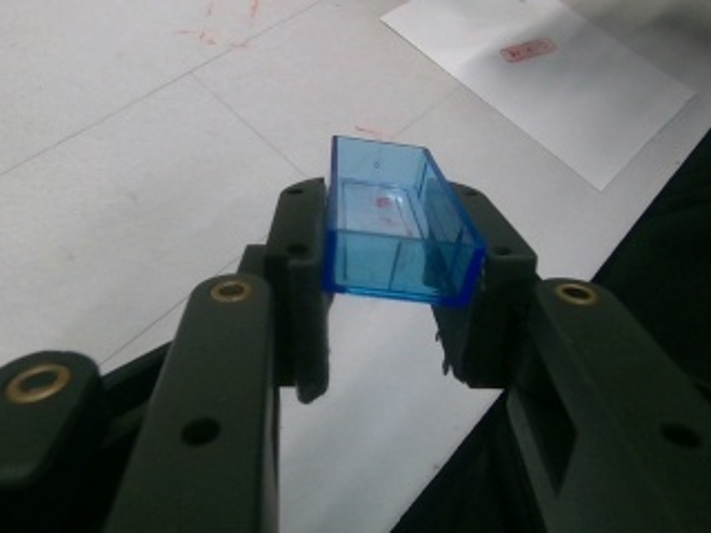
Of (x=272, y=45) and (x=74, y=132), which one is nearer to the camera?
(x=74, y=132)

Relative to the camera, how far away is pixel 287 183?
20.7cm

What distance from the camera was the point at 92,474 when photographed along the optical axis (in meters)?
0.059

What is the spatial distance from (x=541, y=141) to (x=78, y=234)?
21.3 cm

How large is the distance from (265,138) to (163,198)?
2.08 inches

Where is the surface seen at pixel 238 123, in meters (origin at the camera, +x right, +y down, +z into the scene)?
(-0.053, -0.065, 0.217)

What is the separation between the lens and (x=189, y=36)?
23.7 cm

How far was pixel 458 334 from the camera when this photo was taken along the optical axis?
0.096 meters

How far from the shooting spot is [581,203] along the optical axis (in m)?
0.227

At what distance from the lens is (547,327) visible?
2.95 inches

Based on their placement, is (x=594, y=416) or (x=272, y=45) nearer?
(x=594, y=416)

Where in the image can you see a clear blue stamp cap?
(396, 223)

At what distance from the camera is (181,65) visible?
0.747 feet

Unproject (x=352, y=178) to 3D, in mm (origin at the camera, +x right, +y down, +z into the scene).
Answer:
(-1, -24, 130)

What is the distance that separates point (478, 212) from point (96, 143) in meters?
0.173

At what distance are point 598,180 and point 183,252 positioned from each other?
0.637 ft

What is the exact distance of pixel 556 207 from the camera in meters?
0.224

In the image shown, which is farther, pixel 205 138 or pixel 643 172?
pixel 643 172
